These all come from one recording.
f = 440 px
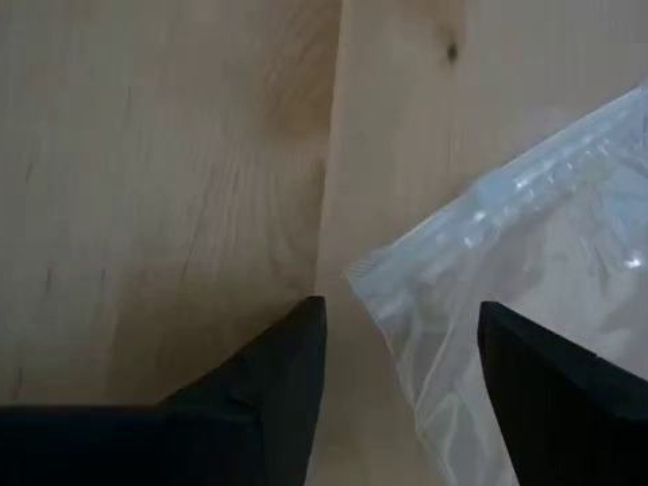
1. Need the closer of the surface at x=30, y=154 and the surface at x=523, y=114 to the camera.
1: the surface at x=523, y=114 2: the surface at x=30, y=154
2
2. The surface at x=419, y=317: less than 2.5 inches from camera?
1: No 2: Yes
1
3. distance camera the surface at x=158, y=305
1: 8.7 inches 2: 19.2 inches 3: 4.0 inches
3
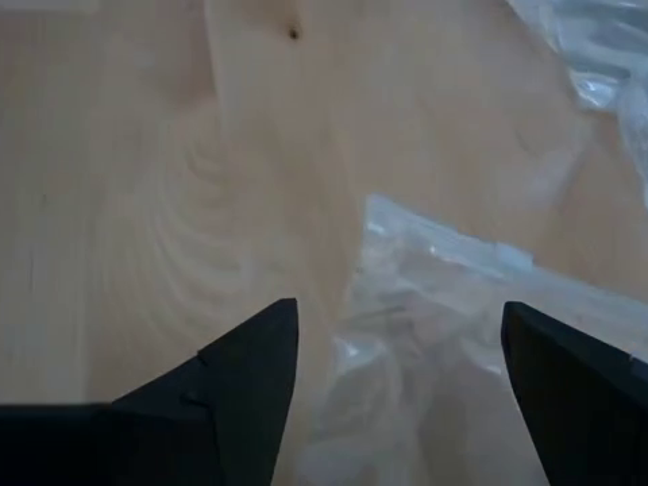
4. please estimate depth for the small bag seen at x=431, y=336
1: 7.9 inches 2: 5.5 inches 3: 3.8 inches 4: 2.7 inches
2
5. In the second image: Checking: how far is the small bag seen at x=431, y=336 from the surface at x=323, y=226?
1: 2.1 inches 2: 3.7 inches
1
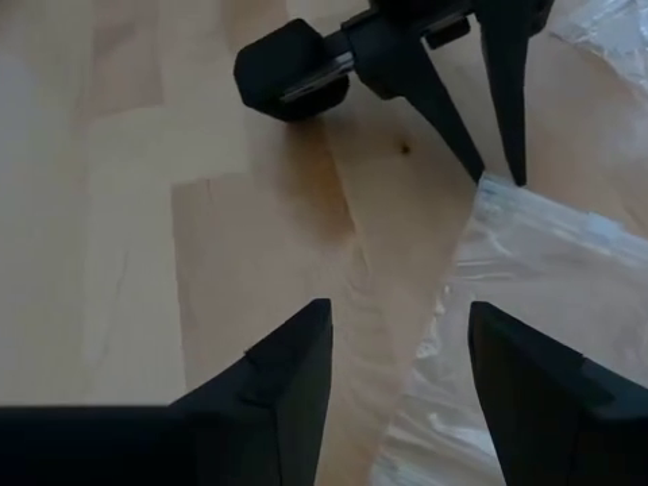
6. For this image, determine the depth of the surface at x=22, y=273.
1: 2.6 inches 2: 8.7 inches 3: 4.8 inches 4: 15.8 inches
2
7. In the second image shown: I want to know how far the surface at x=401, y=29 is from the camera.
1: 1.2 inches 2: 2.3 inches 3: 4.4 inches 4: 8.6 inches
4
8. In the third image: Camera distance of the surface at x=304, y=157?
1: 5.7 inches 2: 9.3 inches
2
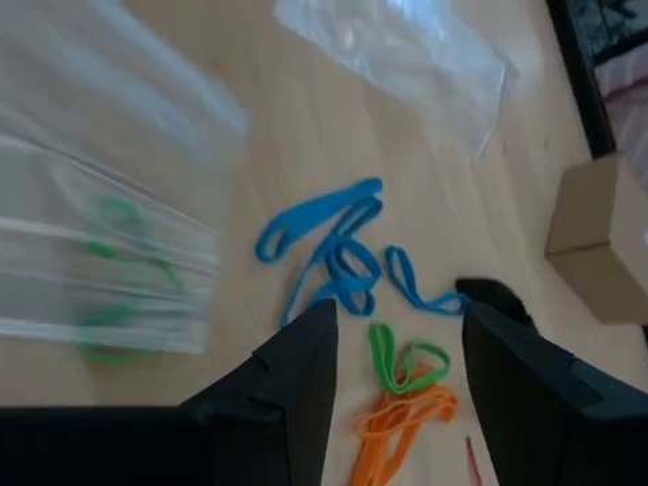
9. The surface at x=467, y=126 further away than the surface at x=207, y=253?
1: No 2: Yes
2
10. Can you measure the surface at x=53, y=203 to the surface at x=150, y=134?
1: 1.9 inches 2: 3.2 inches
1
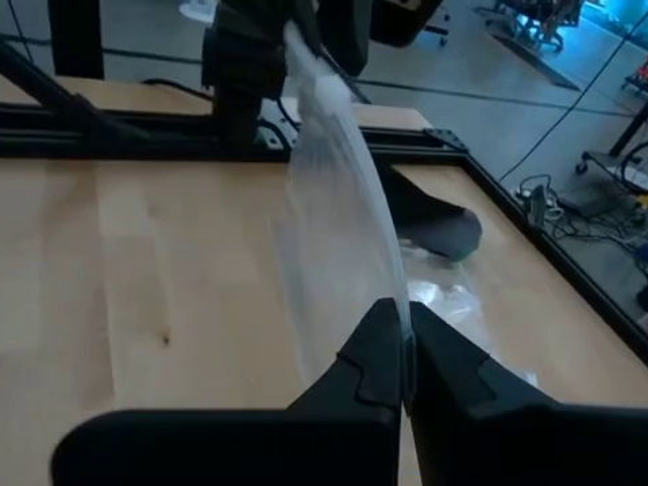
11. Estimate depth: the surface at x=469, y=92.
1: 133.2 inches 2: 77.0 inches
1
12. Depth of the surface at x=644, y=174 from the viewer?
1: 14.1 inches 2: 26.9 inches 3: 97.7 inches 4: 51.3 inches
3
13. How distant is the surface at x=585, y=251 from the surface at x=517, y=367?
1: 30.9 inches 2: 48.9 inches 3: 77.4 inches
3
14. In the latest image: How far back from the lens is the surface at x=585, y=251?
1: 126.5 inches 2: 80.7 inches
2
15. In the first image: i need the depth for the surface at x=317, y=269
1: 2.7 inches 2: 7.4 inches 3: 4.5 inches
3
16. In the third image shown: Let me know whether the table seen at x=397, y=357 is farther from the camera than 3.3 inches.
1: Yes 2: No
1
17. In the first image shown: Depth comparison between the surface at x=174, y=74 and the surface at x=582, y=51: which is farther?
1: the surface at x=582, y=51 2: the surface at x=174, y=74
1
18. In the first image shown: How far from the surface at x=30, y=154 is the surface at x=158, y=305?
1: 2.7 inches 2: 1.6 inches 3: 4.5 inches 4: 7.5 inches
2
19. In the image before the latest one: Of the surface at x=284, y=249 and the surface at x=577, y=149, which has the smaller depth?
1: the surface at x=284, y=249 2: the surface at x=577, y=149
1
